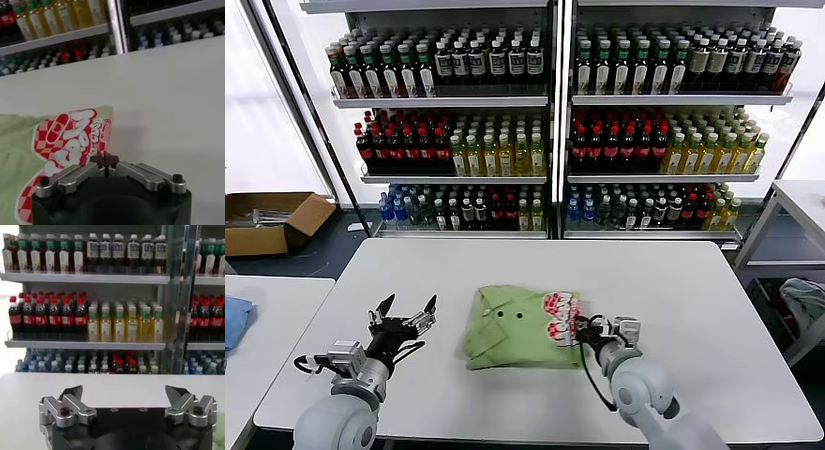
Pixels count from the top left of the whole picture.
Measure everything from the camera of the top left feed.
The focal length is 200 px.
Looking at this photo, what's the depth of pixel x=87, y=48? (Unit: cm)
111.2 cm.
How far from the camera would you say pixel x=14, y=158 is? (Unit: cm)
26.4 cm.
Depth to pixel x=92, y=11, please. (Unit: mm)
895 mm.
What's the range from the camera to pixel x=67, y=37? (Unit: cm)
95.0 cm.
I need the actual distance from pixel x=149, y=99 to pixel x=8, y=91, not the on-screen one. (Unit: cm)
31.6 cm.
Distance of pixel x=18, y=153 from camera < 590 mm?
Yes.
